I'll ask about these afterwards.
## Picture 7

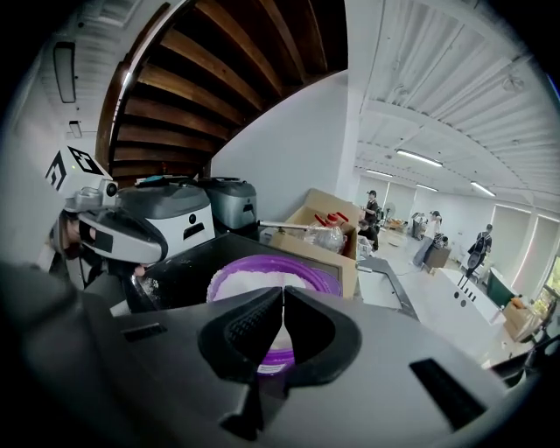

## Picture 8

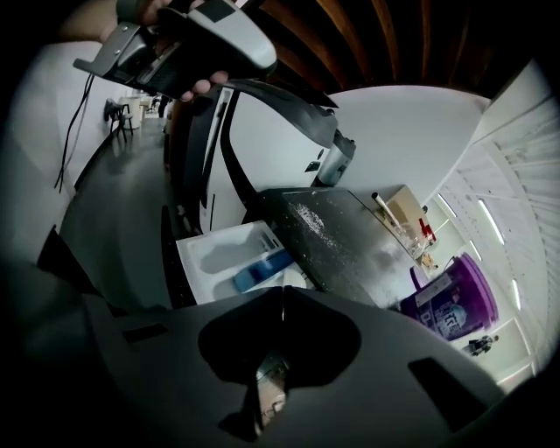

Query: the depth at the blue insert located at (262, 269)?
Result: around 0.2 metres
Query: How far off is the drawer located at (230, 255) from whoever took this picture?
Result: around 0.2 metres
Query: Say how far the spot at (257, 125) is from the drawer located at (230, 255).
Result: around 0.4 metres
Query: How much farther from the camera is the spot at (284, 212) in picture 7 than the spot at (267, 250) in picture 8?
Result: 1.3 metres
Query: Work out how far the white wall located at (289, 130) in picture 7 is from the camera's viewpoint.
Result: around 1.3 metres
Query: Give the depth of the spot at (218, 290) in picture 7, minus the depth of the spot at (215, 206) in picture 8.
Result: -0.4 metres
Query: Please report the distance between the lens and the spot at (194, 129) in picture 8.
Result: around 0.5 metres
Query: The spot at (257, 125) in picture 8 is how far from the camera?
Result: around 0.4 metres
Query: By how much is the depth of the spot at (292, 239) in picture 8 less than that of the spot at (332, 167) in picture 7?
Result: 1.1 metres
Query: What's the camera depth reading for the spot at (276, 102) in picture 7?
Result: around 1.1 metres
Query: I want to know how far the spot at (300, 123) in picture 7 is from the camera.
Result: around 1.2 metres
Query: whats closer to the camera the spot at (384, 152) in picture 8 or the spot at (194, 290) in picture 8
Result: the spot at (194, 290) in picture 8
